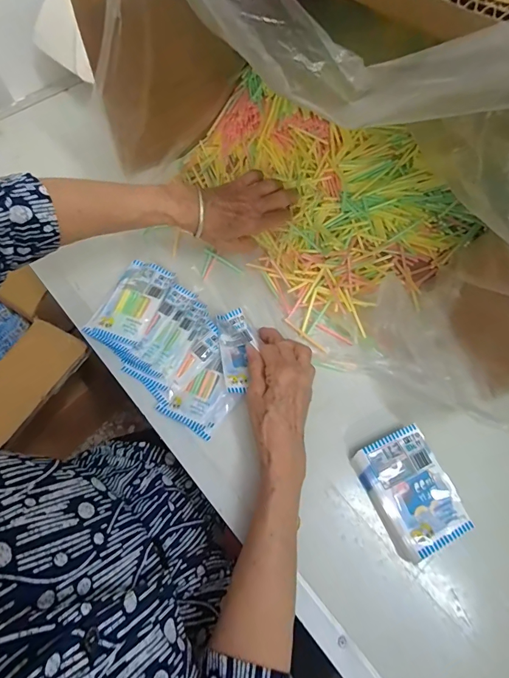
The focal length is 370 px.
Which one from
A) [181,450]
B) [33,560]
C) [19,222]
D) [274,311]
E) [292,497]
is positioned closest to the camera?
[33,560]

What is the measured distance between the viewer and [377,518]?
0.402 metres

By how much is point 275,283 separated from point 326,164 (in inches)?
7.00

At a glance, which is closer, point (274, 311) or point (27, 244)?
point (27, 244)

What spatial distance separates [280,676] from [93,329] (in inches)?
14.18

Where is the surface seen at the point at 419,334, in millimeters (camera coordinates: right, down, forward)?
(183, -7, 412)

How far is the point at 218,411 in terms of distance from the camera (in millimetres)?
413

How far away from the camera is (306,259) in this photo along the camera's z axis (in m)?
0.464

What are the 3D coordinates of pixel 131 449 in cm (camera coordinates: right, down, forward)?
(-16.4, 14.3, 50.9)

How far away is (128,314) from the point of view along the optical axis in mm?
433

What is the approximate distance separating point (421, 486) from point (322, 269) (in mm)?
259

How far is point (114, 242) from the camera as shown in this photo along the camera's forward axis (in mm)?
490

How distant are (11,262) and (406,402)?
1.425 ft

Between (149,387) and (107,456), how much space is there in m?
0.136

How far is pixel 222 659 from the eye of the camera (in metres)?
0.318

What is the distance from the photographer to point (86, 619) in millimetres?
243

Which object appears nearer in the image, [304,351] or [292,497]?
[292,497]

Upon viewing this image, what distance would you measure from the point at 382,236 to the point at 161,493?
16.30 inches

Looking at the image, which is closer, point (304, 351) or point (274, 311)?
point (304, 351)

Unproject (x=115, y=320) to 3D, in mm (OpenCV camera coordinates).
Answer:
(-163, -24, 430)

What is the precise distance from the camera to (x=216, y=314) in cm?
45.8

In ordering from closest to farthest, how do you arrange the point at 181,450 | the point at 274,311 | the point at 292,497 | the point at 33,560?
the point at 33,560 < the point at 292,497 < the point at 181,450 < the point at 274,311

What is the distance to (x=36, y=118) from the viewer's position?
0.561 m
